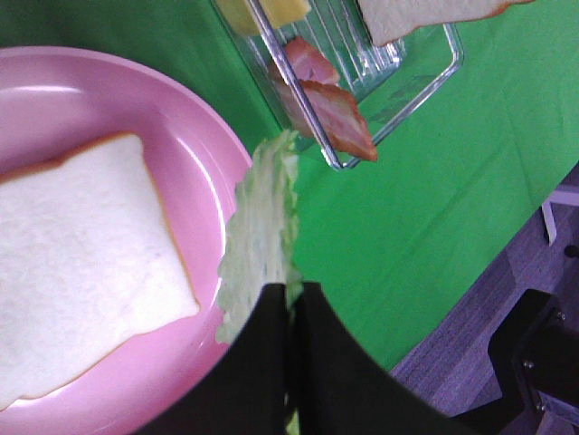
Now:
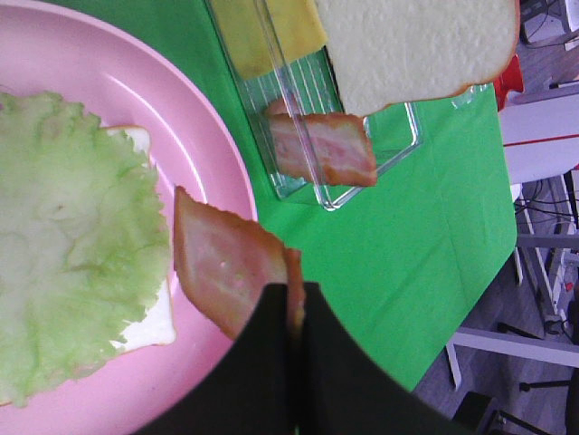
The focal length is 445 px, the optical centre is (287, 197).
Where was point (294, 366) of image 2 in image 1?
on the gripper
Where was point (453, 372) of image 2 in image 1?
[548, 229]
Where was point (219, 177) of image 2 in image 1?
[223, 157]
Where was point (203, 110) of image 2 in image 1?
[190, 101]
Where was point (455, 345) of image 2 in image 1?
[552, 203]
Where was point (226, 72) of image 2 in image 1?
[222, 31]
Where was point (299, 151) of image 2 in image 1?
[305, 115]
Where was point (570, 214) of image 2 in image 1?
out of view
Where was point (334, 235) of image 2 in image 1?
[365, 172]
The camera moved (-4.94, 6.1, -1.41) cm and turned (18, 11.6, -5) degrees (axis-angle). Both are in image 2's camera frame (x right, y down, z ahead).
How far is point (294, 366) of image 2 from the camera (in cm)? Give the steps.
Same point in image 1: it moves with the camera, so can't triangulate
Estimated depth: about 9.3 cm
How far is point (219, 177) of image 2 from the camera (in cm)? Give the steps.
Same point in image 1: (223, 157)
Lens distortion: small
With the camera's turn undone = (223, 157) rotated by (-18, -11.6, 5) degrees = (122, 290)
Disparity in y = 290 - 177 = 113 px
Pixels from centre = 290 - 197 = 93 px
Depth = (focal length * move down - pixels from centre * move ahead) / disparity = (445 * 6.1 - 93 * (-1.41)) / 113 = (2714.5 - (-131.13)) / 113 = 2845.63 / 113 = 25.2 cm
